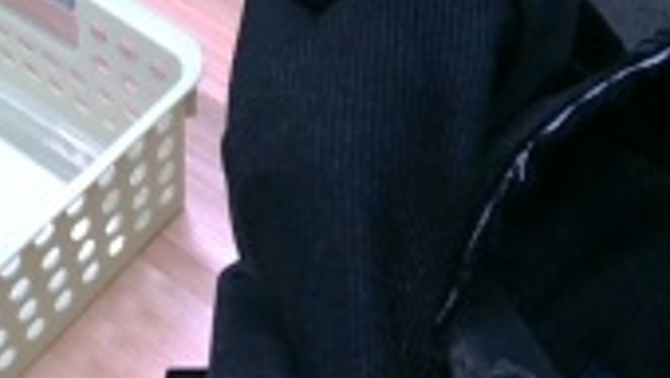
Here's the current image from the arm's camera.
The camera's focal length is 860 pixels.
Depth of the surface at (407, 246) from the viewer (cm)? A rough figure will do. I'd estimate 8 centimeters.
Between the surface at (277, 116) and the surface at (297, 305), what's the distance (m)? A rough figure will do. Approximately 0.02 meters.
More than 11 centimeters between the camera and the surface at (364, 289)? No.
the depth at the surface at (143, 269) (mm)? The depth is 342 millimeters.
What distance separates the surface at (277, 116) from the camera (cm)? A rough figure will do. Roughly 9 centimeters.
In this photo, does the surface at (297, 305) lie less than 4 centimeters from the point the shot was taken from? No.
